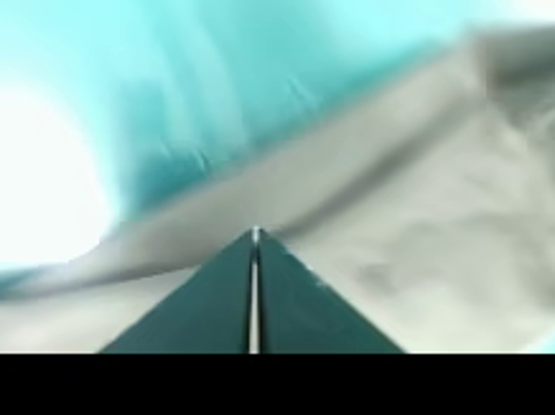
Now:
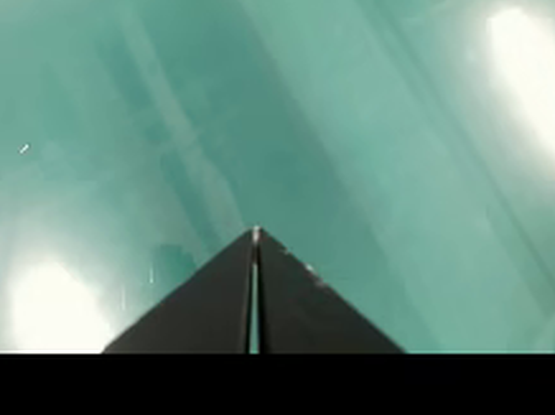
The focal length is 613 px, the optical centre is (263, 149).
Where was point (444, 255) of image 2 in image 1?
out of view
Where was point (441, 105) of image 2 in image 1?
out of view
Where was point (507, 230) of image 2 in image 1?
out of view
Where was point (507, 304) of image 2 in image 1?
out of view
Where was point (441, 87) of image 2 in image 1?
out of view
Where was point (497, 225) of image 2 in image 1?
out of view
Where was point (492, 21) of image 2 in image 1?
out of view
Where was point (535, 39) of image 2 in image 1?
out of view
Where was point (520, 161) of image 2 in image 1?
out of view
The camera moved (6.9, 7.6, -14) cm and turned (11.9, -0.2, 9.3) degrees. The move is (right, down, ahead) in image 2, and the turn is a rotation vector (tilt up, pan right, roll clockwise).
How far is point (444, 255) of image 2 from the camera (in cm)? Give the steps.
Same point in image 1: out of view, so can't triangulate
Depth ≈ 41.0 cm
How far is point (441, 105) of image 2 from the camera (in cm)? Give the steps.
Same point in image 1: out of view, so can't triangulate
Depth ≈ 43.5 cm
